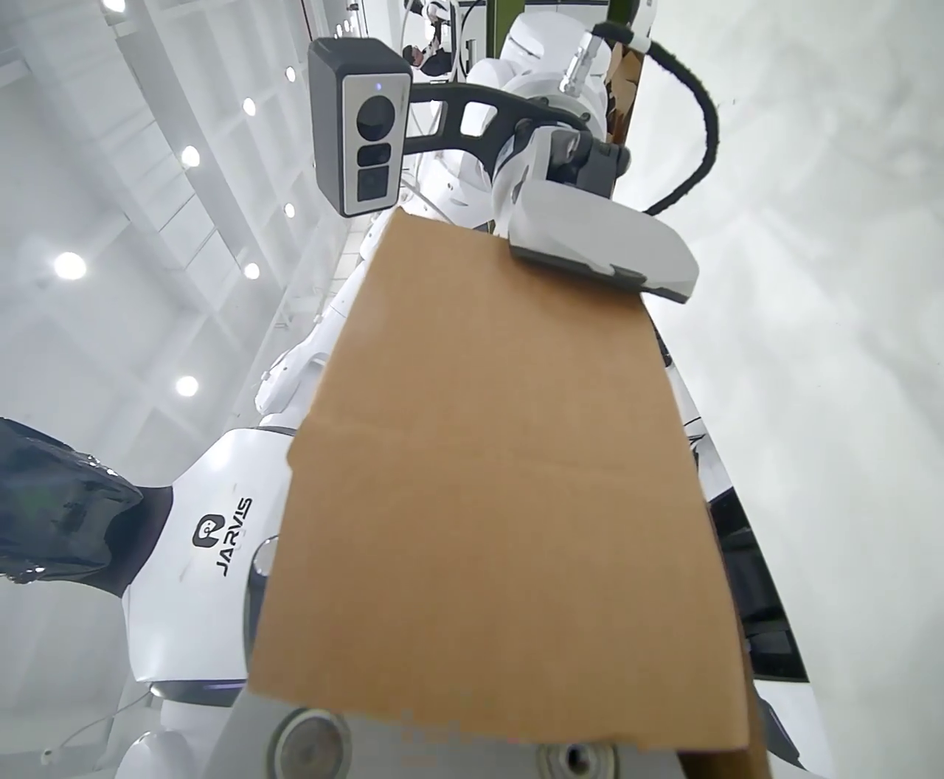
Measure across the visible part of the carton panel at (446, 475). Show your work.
Actual size ~ 7.8 cm
Endpoints: (290, 448), (711, 523)
Size in pixels = sqrt((711 - 290)**2 + (523 - 448)**2) = 428 px
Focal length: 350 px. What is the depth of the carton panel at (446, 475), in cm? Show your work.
Depth = focal length * actual size / size in pixels = 350 * 7.8 / 428 = 6.4 cm
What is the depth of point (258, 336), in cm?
475.0
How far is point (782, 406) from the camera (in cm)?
26.7
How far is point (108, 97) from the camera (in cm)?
284.3
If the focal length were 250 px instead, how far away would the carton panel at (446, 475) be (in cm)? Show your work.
Depth = focal length * actual size / size in pixels = 250 * 7.8 / 428 = 4.6 cm
